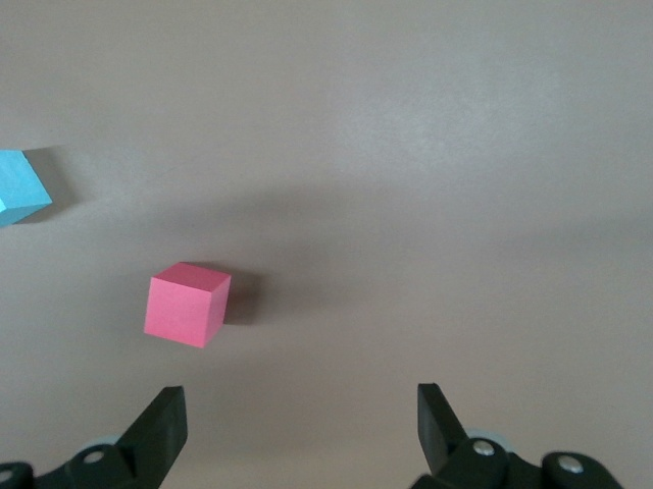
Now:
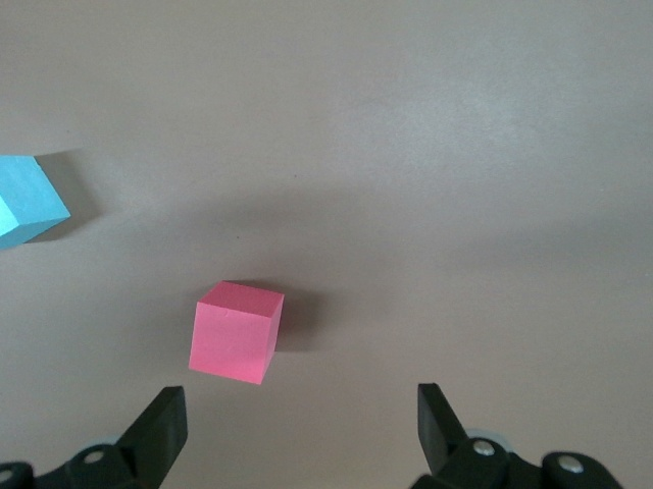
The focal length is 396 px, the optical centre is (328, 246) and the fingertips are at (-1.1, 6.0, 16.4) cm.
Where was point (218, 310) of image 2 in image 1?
[169, 284]
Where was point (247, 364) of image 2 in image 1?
[191, 330]
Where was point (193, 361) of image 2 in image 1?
[147, 326]
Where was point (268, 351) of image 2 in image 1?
[214, 321]
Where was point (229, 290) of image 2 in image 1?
[182, 270]
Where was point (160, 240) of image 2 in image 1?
[128, 226]
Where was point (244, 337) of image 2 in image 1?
[189, 308]
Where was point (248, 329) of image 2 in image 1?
[193, 301]
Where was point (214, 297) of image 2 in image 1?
[167, 275]
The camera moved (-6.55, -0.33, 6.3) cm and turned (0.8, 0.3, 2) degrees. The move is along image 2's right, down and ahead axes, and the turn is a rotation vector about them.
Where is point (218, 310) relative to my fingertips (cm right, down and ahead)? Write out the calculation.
In image 1: (169, 284)
Lens distortion: small
Corrected for the turn = (169, 284) rotated by (-0.8, -0.3, -2) degrees = (168, 295)
Disparity in x = 168 - 218 = -50 px
Pixels from centre = 168 - 328 = -160 px
Depth = (focal length * move right - pixels from centre * move ahead) / disparity = (396 * (-6.55) - (-160) * 6.3) / (-50) = (-2593.8 - (-1008)) / (-50) = -1585.8 / (-50) = 31.7 cm
Right of the camera = (x - centre x) * depth / focal length = (218 - 328) * 31.7 / 396 = -8.8 cm
Down from the camera = (y - centre y) * depth / focal length = (310 - 246) * 31.7 / 396 = 5.1 cm
Offset = (right, down, depth) - fingertips = (-8.8, 5.1, 31.7) - (-1.1, 6.0, 16.4) = (-7.7, -0.9, 15.3) cm
Between the fingers? no
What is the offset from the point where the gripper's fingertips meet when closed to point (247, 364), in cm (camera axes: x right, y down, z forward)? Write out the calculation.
In image 1: (191, 330)
Lens distortion: small
Corrected for the turn = (191, 330) rotated by (-0.8, -0.3, -2) degrees = (191, 341)
Disparity in x = 191 - 247 = -56 px
Pixels from centre = 191 - 328 = -137 px
Depth = (focal length * move right - pixels from centre * move ahead) / disparity = (396 * (-6.55) - (-137) * 6.3) / (-56) = (-2593.8 - (-863.1)) / (-56) = -1730.7 / (-56) = 30.9 cm
Right of the camera = (x - centre x) * depth / focal length = (247 - 328) * 30.9 / 396 = -6.3 cm
Down from the camera = (y - centre y) * depth / focal length = (364 - 246) * 30.9 / 396 = 9.2 cm
Offset = (right, down, depth) - fingertips = (-6.3, 9.2, 30.9) - (-1.1, 6.0, 16.4) = (-5.2, 3.2, 14.5) cm
Between the fingers? no
